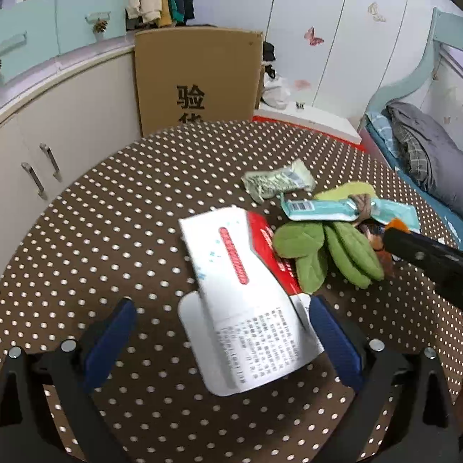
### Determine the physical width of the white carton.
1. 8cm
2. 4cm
1. 8cm

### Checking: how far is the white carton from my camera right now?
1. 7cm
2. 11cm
2. 11cm

